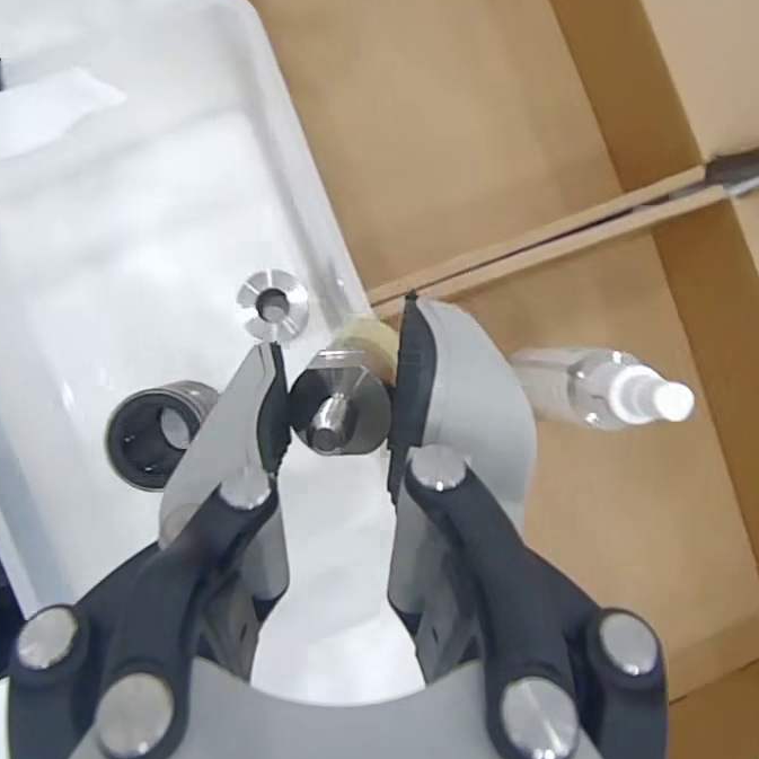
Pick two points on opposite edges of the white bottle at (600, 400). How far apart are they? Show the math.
Real span ~ 3.7 cm
Edge pixels: (598, 429), (605, 349)
Span in the image = sqrt((605 - 598)**2 + (429 - 349)**2) = 80 px
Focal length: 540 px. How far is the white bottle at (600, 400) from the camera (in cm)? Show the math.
Distance = focal length * real span / span in the image = 540 * 3.7 / 80 = 25.0 cm
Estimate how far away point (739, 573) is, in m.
0.354
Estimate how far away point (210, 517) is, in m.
0.084
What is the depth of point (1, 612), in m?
0.652
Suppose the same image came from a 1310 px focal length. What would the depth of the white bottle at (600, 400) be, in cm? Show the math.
Distance = focal length * real span / span in the image = 1310 * 3.7 / 80 = 60.6 cm
